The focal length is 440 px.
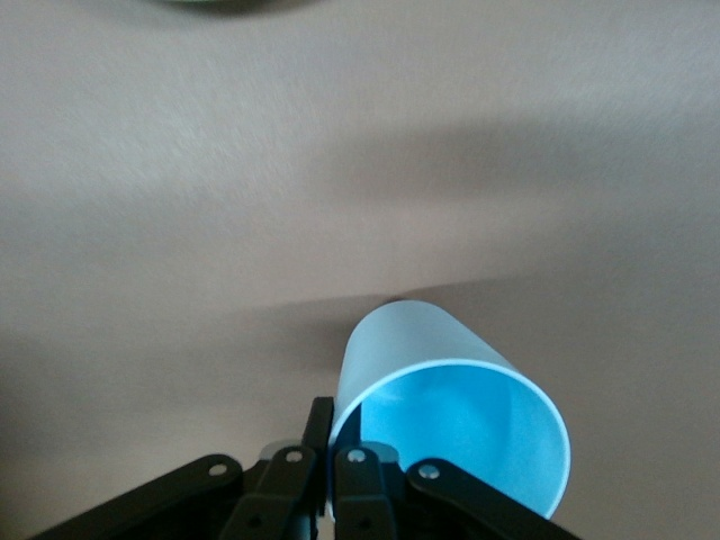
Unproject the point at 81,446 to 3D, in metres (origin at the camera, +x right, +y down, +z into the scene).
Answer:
(-0.162, 0.098, 0.248)

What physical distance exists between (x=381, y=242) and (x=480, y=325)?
66 mm

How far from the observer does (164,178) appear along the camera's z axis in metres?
0.204

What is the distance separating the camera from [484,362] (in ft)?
0.414

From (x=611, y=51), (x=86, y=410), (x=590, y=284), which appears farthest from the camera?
(x=86, y=410)

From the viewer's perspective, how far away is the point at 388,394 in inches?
8.72

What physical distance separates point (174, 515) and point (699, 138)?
245mm

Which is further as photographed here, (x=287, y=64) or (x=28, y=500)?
(x=28, y=500)

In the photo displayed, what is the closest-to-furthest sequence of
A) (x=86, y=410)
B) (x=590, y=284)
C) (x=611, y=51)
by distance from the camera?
(x=611, y=51) → (x=590, y=284) → (x=86, y=410)

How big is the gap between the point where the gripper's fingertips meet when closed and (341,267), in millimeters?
83

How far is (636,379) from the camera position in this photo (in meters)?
0.228

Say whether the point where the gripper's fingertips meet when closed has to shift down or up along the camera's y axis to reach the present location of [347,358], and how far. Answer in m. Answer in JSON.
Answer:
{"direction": "up", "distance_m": 0.027}

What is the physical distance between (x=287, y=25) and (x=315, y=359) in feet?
0.516

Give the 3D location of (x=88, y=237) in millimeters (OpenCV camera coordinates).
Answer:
(-135, -18, 213)

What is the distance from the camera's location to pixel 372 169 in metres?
0.201

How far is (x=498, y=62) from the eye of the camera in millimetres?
187

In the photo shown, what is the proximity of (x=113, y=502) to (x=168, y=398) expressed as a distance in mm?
150

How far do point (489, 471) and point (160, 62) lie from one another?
0.219 m

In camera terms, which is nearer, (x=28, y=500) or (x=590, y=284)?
(x=590, y=284)

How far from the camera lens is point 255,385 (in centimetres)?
23.4

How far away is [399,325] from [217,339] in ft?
0.348

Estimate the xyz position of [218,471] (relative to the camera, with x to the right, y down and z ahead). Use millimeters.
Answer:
(-36, 50, 109)

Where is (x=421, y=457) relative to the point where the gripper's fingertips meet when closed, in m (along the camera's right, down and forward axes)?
(0.036, 0.018, 0.027)

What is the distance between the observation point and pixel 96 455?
0.249 meters

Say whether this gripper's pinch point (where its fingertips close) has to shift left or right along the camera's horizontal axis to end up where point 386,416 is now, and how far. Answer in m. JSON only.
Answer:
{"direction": "right", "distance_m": 0.021}

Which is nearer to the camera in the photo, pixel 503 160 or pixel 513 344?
pixel 503 160

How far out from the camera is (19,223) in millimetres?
211
